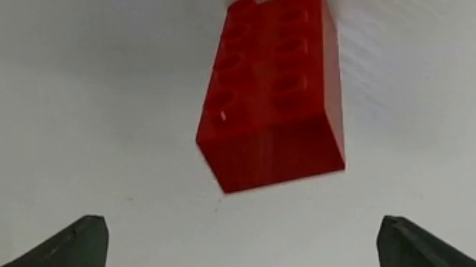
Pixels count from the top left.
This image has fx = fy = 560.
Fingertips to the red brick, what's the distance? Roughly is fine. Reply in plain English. Approximately 0.04 meters.
